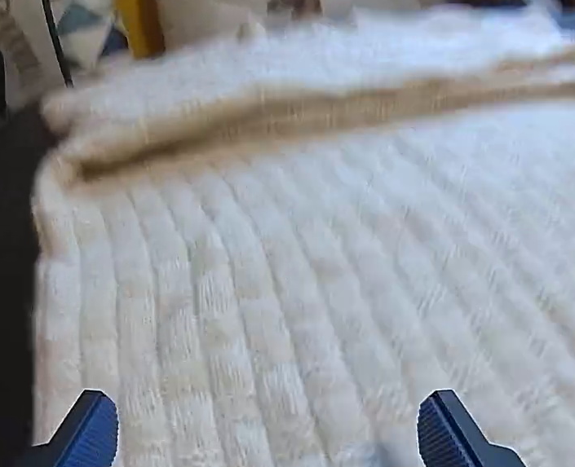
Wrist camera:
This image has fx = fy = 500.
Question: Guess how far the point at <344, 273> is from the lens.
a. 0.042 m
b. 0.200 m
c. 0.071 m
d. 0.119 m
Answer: b. 0.200 m

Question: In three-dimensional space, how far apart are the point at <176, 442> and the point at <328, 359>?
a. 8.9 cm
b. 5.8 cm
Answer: b. 5.8 cm

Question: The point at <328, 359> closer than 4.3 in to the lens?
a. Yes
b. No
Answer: b. No

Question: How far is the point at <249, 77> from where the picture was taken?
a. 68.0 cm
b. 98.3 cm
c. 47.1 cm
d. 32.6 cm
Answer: d. 32.6 cm

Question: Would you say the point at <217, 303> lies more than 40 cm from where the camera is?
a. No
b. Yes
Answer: a. No

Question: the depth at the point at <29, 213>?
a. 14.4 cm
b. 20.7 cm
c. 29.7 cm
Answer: c. 29.7 cm

